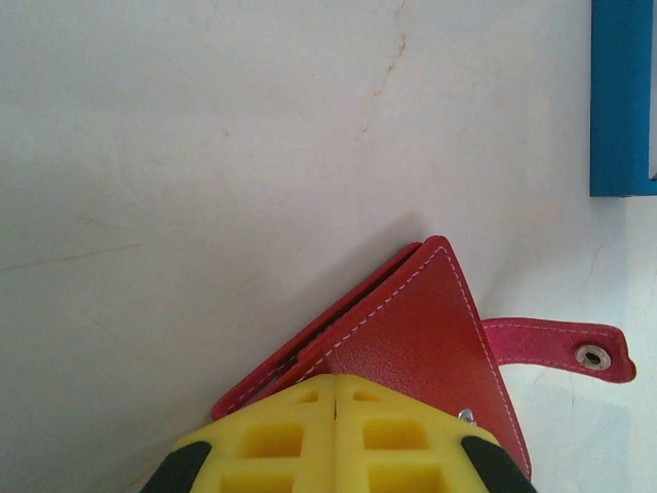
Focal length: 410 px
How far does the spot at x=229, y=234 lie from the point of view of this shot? Its depth is about 0.089 m.
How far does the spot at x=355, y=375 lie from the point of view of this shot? Its depth is about 0.089 m.
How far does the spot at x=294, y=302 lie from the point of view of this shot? Its depth is about 0.100 m.
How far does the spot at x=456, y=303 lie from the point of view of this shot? Its depth is about 0.118 m.
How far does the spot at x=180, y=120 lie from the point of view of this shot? Its depth is about 0.082 m.
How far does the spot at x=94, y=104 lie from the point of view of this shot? Its depth is about 0.073 m.
